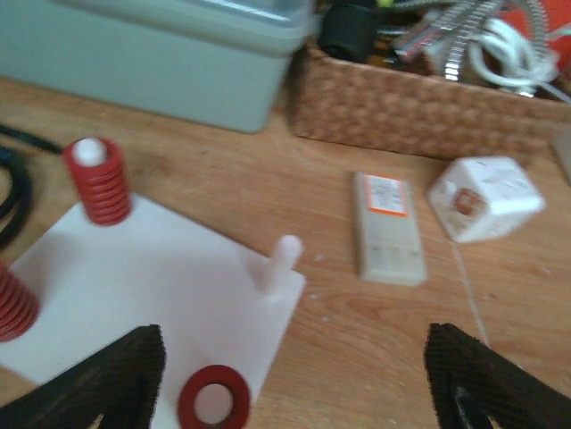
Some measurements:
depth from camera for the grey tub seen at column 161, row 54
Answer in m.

0.246 m

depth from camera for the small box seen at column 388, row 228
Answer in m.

0.275 m

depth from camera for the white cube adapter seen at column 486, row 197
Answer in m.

0.266 m

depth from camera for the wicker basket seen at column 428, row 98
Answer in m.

0.294 m

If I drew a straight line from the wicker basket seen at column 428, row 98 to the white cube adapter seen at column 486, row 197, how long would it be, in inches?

3.8 in

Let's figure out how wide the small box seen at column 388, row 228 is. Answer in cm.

5.1 cm

